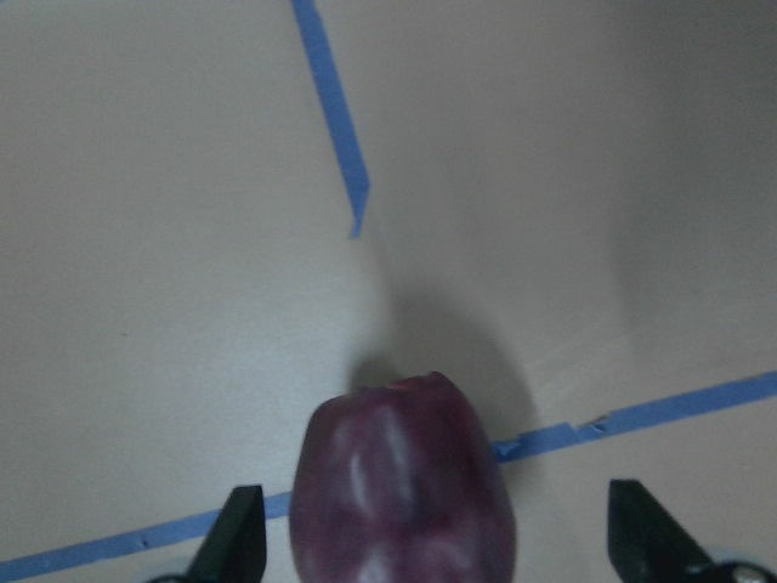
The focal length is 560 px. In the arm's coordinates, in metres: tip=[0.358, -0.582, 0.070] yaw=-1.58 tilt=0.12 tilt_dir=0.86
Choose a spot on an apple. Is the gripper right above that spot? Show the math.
Apple: at (401, 485)
Going straight down, the gripper lands at: (433, 480)
Error right in the picture: about -0.010 m
Error up in the picture: about -0.001 m
Picture right, in the arm's axes = (cos(yaw), sin(yaw)) = (cos(-1.58), sin(-1.58)) = (-0.009, -1.000)
Picture up, in the arm's axes = (-sin(yaw), cos(yaw)) = (1.000, -0.009)
Move = error right * picture right + error up * picture up = -0.010 * (-0.009, -1.000) + (-0.001) * (1.000, -0.009) = (-0.001, 0.010) m
Goal = tip + move = (0.358, -0.582) + (-0.001, 0.010) = (0.357, -0.572) m
Length of the move = sqrt((-0.001)^2 + 0.010^2) = 0.010 m
Lined up (within 0.02 m)? 0.010 < 0.02, so yes
